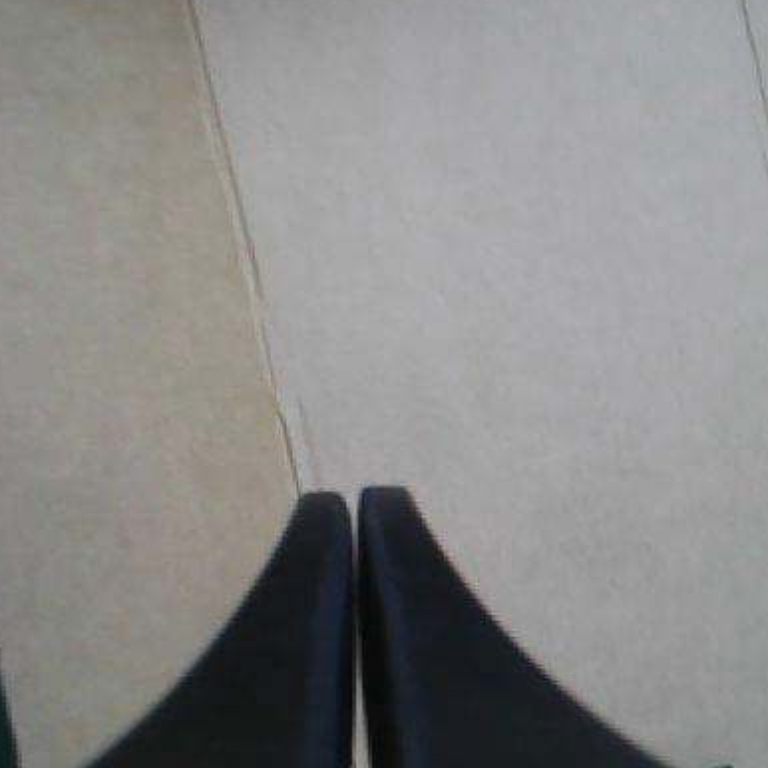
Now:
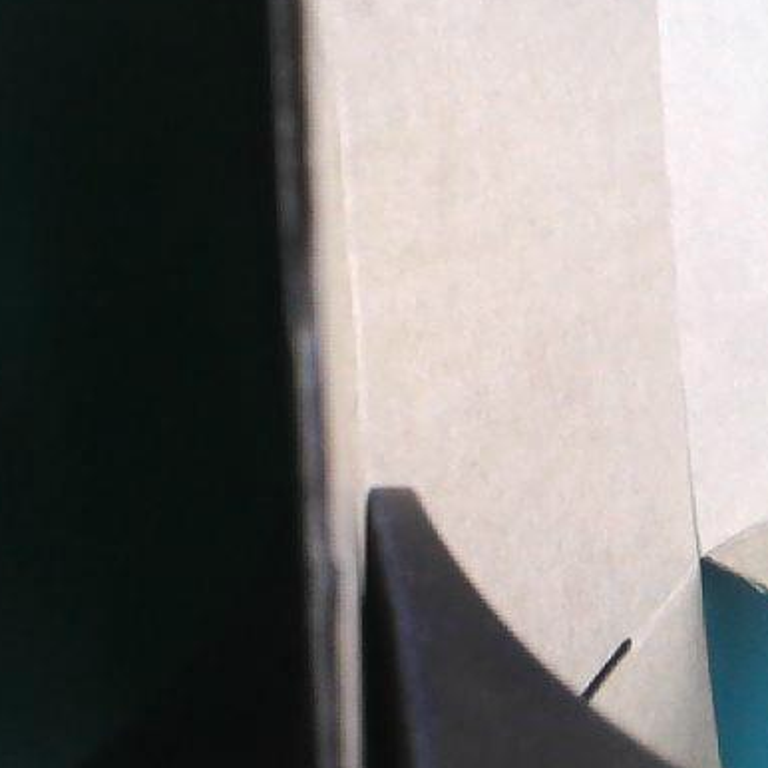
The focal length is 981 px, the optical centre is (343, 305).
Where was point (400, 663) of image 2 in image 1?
on the gripper
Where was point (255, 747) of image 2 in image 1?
on the gripper
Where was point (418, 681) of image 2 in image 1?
on the gripper
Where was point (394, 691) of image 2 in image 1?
on the gripper
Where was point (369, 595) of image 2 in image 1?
on the gripper
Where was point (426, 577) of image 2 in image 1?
on the gripper
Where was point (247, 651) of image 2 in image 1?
on the gripper
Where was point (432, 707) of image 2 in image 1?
on the gripper
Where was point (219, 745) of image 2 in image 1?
on the gripper
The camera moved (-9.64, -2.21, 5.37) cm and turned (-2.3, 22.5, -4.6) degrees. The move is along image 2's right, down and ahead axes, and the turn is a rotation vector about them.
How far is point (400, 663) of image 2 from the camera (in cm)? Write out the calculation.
Match in image 1: it moves with the camera, so can't triangulate
Depth ≈ 8.0 cm
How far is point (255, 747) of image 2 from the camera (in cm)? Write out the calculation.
Match in image 1: it moves with the camera, so can't triangulate
Depth ≈ 6.7 cm
